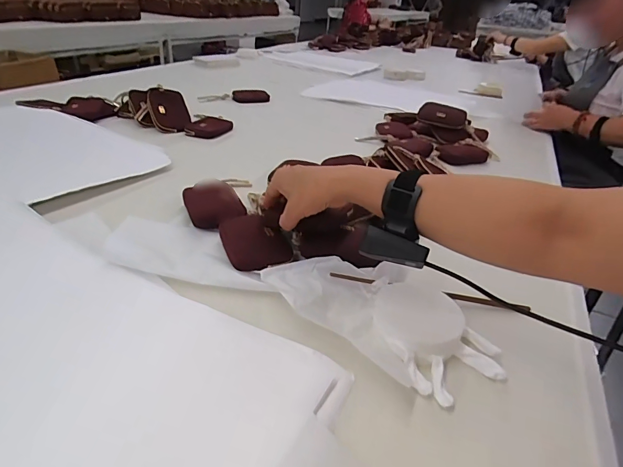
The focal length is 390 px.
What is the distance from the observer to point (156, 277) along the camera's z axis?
1.534ft

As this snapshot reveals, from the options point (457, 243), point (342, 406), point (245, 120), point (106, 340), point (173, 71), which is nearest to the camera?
point (342, 406)

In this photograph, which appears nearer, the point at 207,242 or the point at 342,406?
the point at 342,406

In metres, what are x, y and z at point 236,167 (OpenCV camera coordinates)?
(-0.245, -0.215, 1.284)

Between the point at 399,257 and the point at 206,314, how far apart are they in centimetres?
21.7

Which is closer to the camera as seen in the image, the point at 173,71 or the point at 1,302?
the point at 1,302

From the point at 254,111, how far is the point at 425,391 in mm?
1104

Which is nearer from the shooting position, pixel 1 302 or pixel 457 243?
pixel 457 243

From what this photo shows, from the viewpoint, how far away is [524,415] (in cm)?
36.3

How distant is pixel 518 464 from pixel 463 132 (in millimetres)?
791

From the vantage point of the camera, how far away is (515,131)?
45.75 inches

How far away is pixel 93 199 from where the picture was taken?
66.4 cm

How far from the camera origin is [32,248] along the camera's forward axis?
511 mm

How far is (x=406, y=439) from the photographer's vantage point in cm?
33.3

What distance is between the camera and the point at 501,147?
116.0 cm

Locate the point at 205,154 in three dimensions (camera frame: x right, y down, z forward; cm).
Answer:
(-33.6, -25.0, 124.5)

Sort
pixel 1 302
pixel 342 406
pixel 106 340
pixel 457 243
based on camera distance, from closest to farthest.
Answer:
pixel 342 406, pixel 457 243, pixel 106 340, pixel 1 302

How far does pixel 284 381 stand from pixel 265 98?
1106 millimetres

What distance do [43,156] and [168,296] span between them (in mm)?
624

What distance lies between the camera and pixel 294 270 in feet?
1.576

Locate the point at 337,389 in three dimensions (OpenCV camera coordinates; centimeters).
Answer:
(2.4, 14.2, 35.8)

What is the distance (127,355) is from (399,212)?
31.5 cm

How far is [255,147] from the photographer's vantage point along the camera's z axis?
129.1 centimetres
